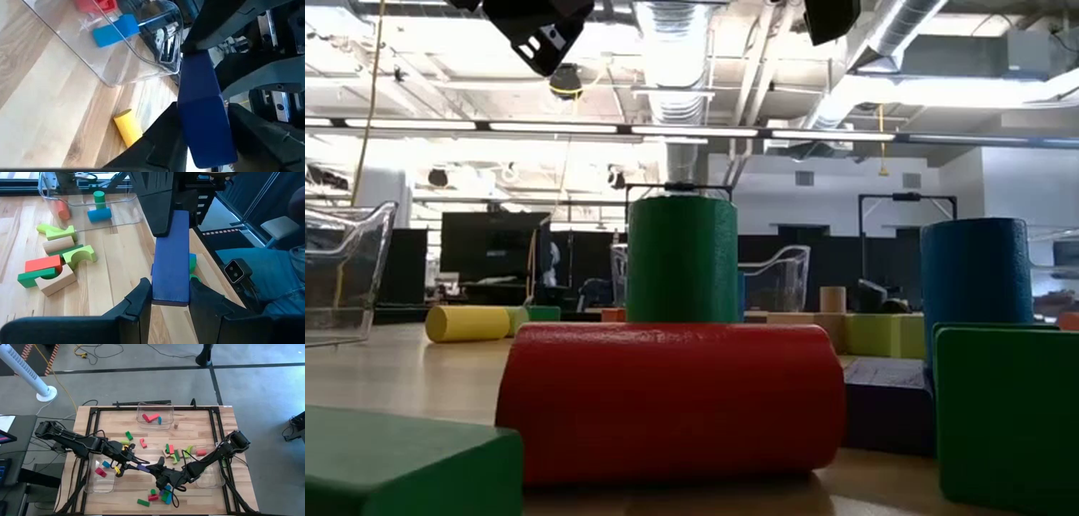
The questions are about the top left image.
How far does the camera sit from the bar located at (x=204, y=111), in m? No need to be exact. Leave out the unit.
0.09
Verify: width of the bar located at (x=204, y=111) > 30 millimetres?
No.
